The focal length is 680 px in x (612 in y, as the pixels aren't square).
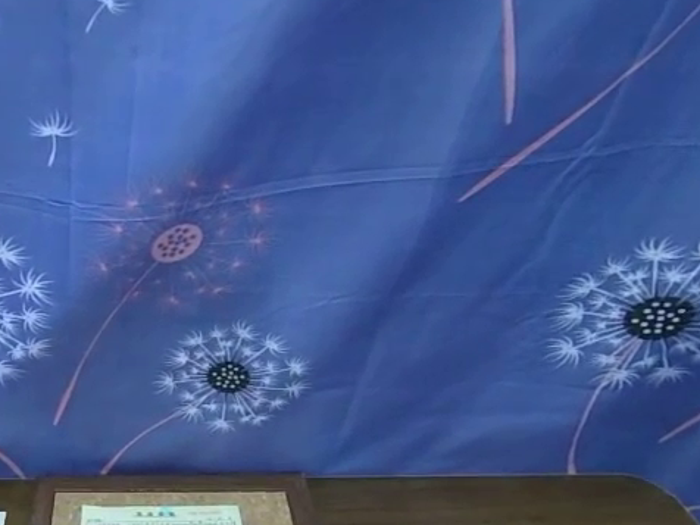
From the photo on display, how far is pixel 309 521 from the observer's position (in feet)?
2.324

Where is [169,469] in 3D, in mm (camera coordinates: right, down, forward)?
(-188, 251, 723)

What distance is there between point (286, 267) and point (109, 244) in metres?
0.155

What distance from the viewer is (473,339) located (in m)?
0.717

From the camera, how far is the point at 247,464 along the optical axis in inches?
29.26

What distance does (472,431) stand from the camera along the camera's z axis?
2.639 feet

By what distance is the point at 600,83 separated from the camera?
1.917 feet

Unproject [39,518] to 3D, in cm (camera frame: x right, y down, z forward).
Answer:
(-30.5, 29.0, 62.4)

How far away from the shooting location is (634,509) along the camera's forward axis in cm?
84.4

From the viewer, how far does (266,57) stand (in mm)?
478

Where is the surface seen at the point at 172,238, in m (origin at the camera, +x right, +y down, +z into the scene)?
(-0.134, -0.025, 0.535)

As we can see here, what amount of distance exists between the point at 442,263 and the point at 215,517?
0.352 metres

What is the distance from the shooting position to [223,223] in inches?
21.62

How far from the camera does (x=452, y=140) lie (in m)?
0.567
